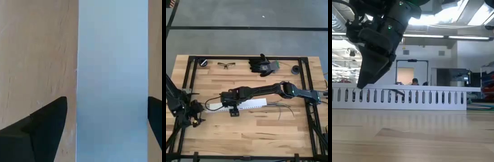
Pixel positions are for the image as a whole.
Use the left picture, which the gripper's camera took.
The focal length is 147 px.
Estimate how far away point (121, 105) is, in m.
0.100
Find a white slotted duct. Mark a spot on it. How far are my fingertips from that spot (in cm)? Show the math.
Where the fingertips would meet: pixel (107, 106), depth ≈ 10.9 cm
White slotted duct: pixel (113, 81), depth ≈ 10.1 cm
Ahead = object depth - fingertip depth = 10.1 - 10.9 = -0.8 cm
Right of the fingertips ≈ 0.3 cm
Down from the fingertips ≈ -1.9 cm
Distance = √(ahead² + right² + down²) = √((-0.8)² + 0.3² + (-1.9)²) = 2.1 cm
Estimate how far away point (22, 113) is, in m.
0.151
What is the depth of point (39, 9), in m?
0.155
